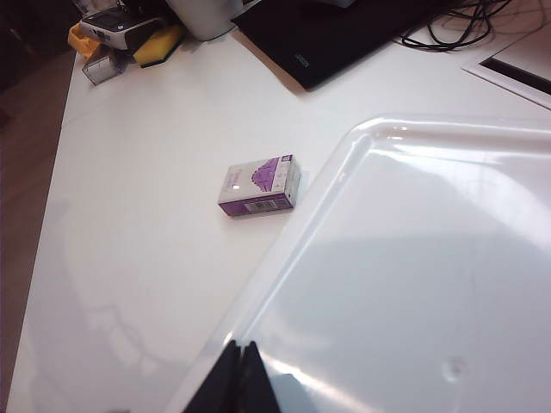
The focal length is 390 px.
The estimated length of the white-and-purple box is 3.2 inches.
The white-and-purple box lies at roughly 14.9 inches from the camera.
